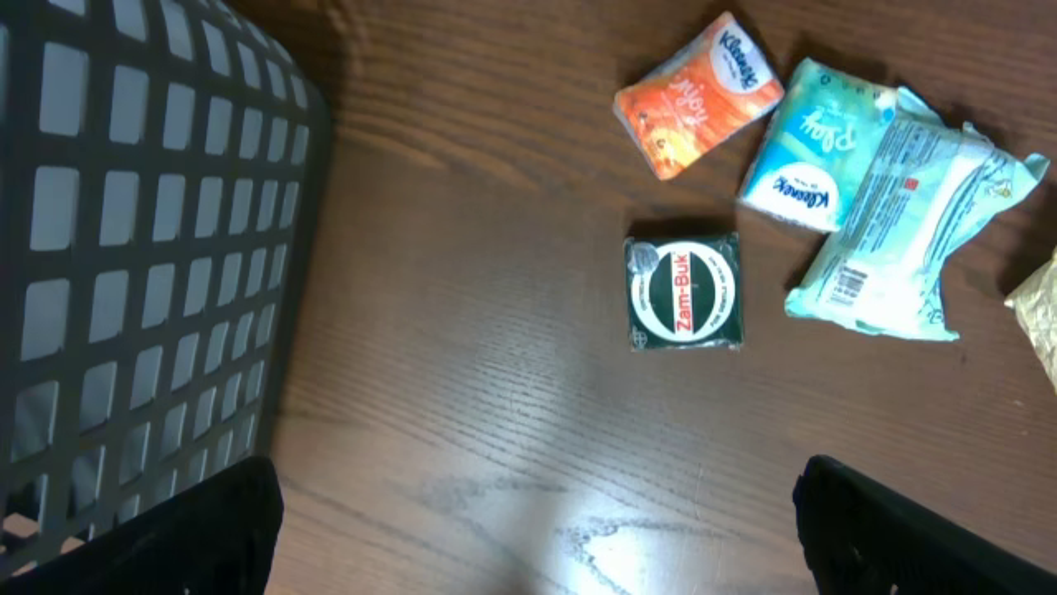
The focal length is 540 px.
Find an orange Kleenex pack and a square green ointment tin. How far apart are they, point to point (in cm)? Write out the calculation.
Orange Kleenex pack: pixel (714, 88), depth ≈ 26.9 cm
Square green ointment tin: pixel (684, 271), depth ≈ 29.3 cm
Gap across the image ≈ 9.1 cm
Depth gap = 29.3 - 26.9 = 2.4 cm
Total distance = √(gap across the image² + depth gap²) = √(9.1² + 2.4²) = 9.4 cm
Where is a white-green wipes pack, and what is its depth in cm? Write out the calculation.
Pixel: (945, 180)
Opposite edges: (864, 332), (972, 129)
Size in the image = √((972 - 864)² + (332 - 129)²) = 230 px
Actual size ≈ 10.8 cm
Depth = focal length · actual size / size in the image = 540 · 10.8 / 230 = 25.4 cm
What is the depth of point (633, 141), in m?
0.312
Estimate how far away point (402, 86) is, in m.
0.330
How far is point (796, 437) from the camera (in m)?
0.321
